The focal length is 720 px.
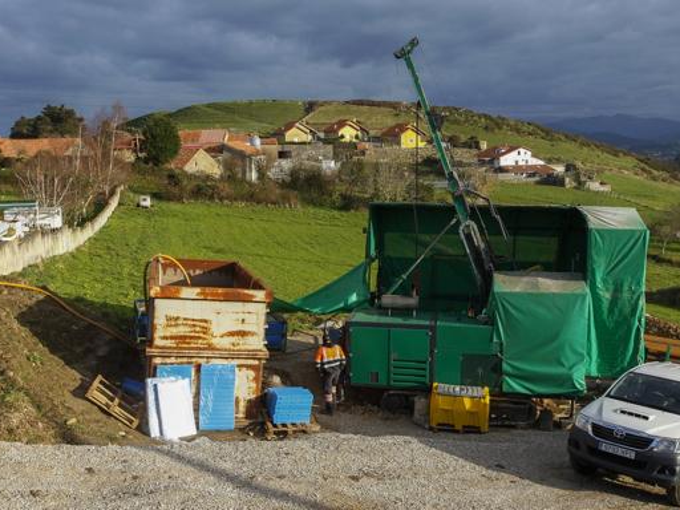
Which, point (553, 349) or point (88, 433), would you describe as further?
point (553, 349)

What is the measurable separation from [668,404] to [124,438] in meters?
8.59

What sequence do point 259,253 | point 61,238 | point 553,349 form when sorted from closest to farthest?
point 553,349
point 61,238
point 259,253

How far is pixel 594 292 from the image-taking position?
591 inches

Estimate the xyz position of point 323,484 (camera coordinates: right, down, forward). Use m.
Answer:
(-0.23, 3.10, 9.74)

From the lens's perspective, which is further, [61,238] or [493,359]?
[61,238]

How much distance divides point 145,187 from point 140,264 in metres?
29.5

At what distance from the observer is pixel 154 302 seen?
41.7ft

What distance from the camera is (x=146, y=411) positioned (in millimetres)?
12327

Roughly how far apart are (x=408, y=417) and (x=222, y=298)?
4.59 m

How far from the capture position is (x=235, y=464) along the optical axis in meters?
10.2

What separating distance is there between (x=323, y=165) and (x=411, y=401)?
166 feet

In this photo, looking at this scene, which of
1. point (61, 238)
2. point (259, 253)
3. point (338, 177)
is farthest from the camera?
point (338, 177)

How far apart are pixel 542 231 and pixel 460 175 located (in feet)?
10.0

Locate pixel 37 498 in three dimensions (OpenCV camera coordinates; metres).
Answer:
(-3.57, 2.88, 8.46)

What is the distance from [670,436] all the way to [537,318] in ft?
14.8

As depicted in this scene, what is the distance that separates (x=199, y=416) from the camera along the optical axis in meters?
12.8

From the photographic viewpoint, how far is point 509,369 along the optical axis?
14.5 metres

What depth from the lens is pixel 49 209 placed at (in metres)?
35.5

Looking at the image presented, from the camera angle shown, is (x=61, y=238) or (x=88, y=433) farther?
(x=61, y=238)

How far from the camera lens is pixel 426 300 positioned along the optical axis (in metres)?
18.5

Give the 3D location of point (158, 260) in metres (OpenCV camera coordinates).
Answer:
(-4.21, 0.14, 16.64)

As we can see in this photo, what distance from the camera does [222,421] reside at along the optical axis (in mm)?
12861
